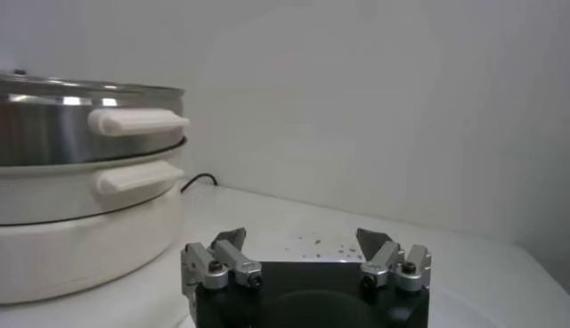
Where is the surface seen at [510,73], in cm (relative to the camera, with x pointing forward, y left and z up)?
(46.2, -35.6, 14.7)

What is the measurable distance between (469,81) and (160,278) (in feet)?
1.81

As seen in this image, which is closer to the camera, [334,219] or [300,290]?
[300,290]

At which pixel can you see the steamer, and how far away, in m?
(81, 179), 0.277 m

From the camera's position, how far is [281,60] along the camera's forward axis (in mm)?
586

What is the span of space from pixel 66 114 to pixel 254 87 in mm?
400

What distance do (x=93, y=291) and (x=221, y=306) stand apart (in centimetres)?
28.1

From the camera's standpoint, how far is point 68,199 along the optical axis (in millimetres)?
278

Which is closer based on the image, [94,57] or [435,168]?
[435,168]

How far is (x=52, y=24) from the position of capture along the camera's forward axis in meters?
0.77

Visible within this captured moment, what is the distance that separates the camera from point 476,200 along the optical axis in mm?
517

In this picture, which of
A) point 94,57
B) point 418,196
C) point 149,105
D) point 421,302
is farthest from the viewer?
point 94,57

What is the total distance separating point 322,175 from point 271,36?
0.30 meters

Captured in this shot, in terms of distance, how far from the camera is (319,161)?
602 millimetres

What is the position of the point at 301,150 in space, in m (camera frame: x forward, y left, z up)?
(0.610, -0.027, 0.032)

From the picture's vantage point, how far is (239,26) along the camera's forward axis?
0.60 m

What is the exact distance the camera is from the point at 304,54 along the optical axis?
0.57 metres

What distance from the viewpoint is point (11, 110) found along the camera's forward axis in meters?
0.24
